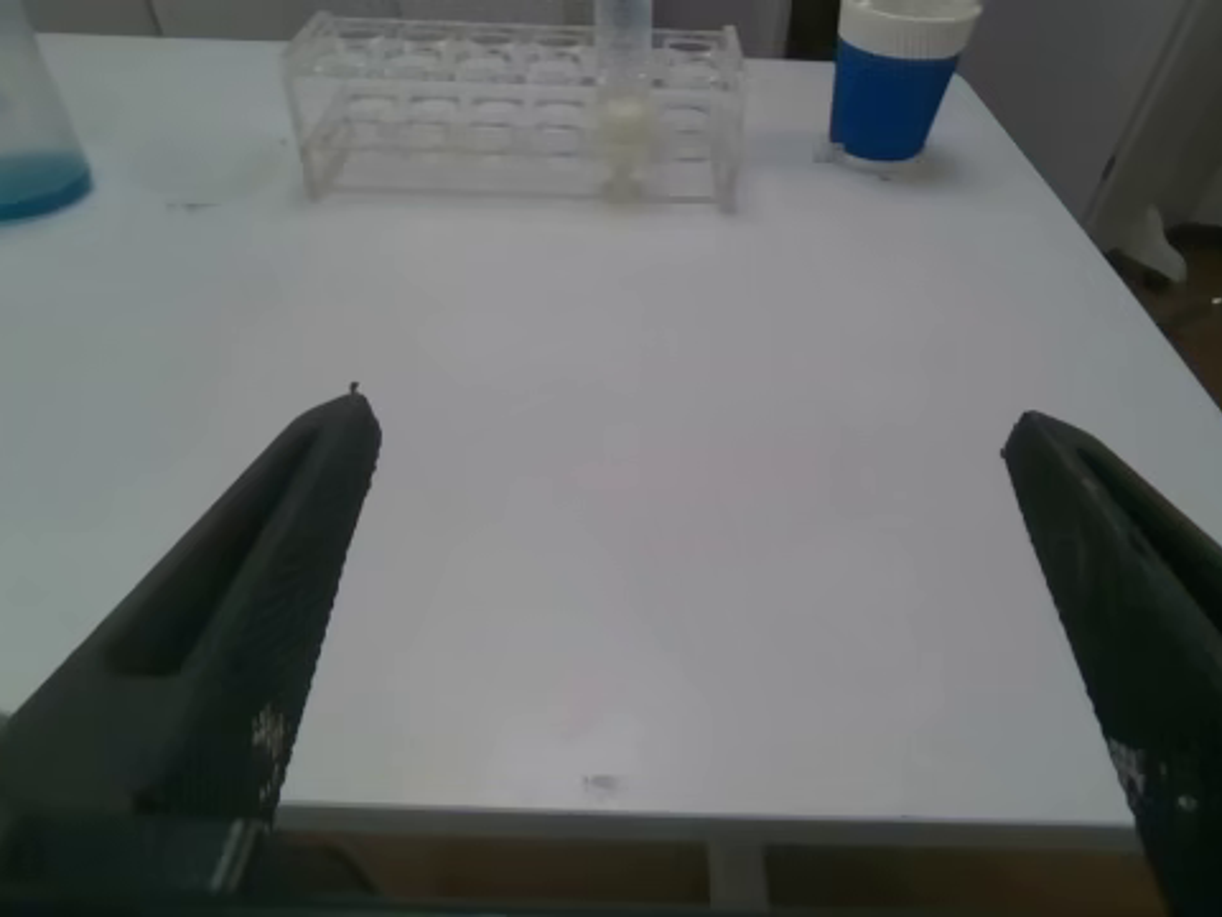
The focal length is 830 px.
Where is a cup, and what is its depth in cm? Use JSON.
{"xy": [902, 36], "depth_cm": 44.6}
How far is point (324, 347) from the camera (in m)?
0.366
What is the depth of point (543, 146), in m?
0.472
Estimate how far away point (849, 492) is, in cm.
31.2
